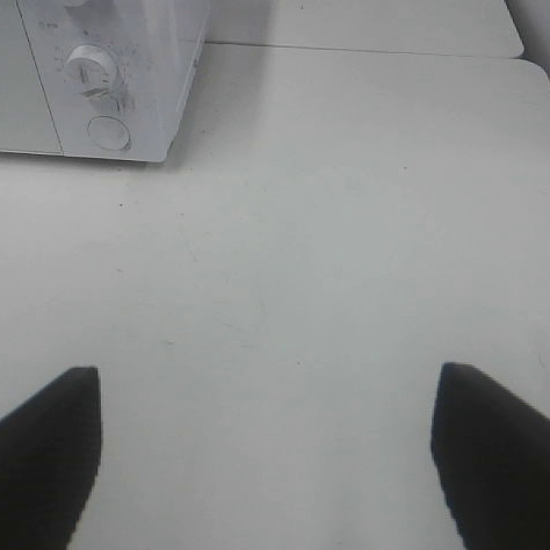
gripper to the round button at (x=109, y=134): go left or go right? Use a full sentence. Relative to my fingers, the round button at (x=109, y=134) is on my left.
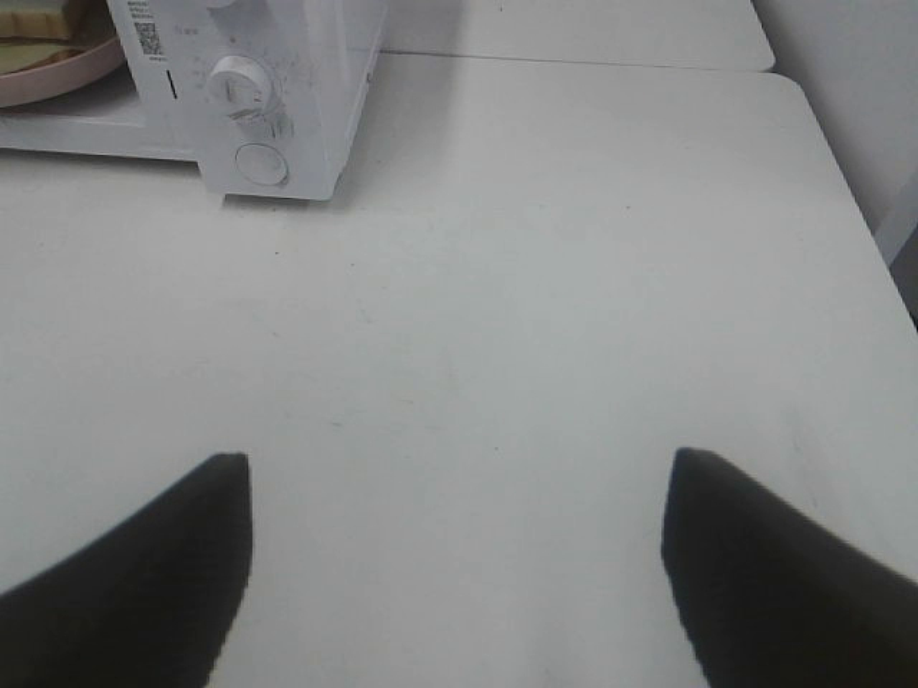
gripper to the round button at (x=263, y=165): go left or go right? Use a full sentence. Relative to my fingers, the round button at (x=263, y=165) is on my left.
